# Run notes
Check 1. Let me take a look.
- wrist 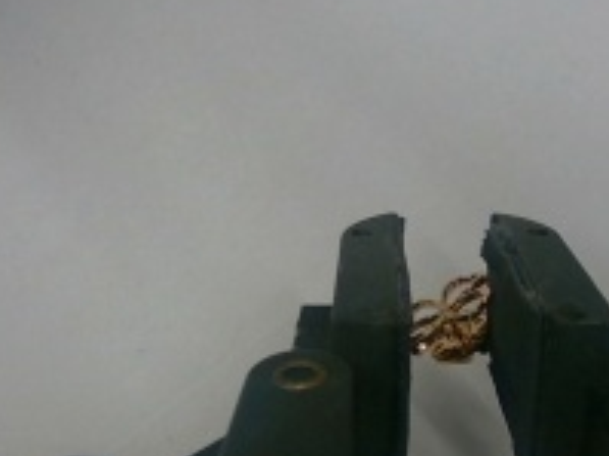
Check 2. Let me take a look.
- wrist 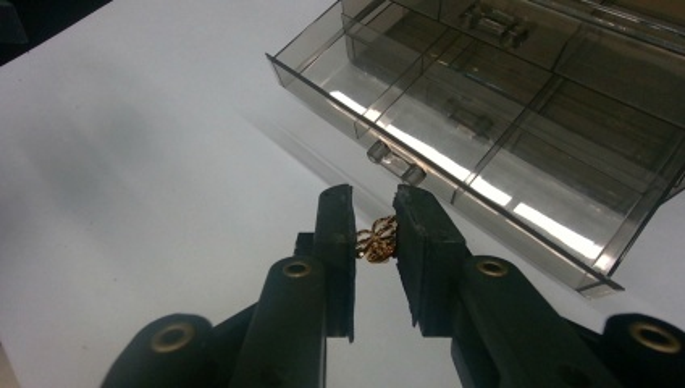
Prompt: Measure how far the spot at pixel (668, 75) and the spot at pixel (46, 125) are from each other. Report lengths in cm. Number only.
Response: 43.2

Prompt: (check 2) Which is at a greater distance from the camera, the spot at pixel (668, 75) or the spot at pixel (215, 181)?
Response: spot at pixel (215, 181)

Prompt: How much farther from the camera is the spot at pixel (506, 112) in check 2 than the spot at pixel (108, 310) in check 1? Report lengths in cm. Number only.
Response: 7.6

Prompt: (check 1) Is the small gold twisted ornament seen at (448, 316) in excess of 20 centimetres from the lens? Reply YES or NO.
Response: NO.

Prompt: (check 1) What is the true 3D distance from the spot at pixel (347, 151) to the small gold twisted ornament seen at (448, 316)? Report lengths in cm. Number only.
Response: 7.2

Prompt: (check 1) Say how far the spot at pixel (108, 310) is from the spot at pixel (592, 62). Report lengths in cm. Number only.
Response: 12.4

